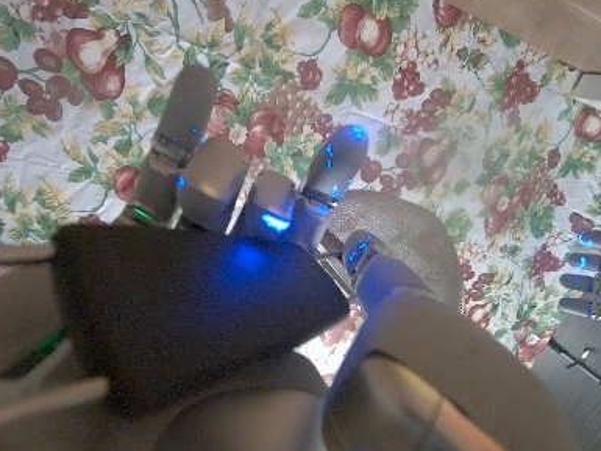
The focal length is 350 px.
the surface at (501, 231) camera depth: 32.4 inches
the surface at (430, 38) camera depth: 24.0 inches
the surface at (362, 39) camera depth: 22.5 inches
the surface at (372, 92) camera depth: 24.0 inches
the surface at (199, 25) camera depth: 19.3 inches
